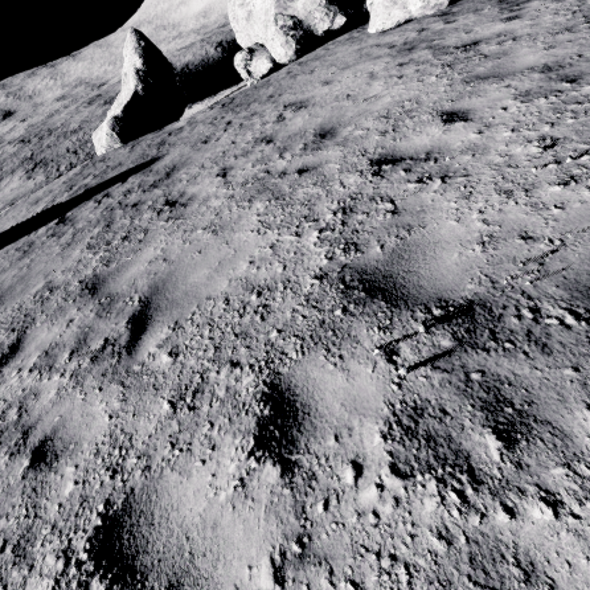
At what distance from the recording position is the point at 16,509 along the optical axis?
3061 mm

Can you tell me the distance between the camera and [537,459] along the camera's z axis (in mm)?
1700

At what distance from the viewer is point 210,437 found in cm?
270

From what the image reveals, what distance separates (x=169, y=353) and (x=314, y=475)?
191 centimetres

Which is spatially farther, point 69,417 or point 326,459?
point 69,417

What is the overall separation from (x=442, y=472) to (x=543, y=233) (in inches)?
68.1

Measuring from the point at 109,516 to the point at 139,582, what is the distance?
0.54 m

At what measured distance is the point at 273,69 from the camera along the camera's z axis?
2119 cm

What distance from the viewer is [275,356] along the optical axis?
117 inches

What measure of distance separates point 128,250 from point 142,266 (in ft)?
2.99

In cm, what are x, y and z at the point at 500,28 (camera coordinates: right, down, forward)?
(358, -465, 675)

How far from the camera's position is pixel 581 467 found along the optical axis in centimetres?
160

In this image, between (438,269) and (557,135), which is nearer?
(438,269)

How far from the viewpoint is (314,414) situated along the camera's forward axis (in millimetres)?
2436

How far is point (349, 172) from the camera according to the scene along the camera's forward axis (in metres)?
4.86

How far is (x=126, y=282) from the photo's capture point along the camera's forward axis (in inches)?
211

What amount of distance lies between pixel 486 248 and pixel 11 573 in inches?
136

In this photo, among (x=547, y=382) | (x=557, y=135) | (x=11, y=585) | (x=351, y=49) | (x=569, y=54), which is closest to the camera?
(x=547, y=382)

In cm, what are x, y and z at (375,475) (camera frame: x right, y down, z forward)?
(38, 84, 200)

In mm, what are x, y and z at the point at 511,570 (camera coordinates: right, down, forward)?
(777, 978, 1493)

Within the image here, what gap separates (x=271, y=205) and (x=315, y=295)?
7.22 ft

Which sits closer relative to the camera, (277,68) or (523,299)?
(523,299)

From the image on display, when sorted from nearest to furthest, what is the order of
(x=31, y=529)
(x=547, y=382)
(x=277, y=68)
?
(x=547, y=382), (x=31, y=529), (x=277, y=68)
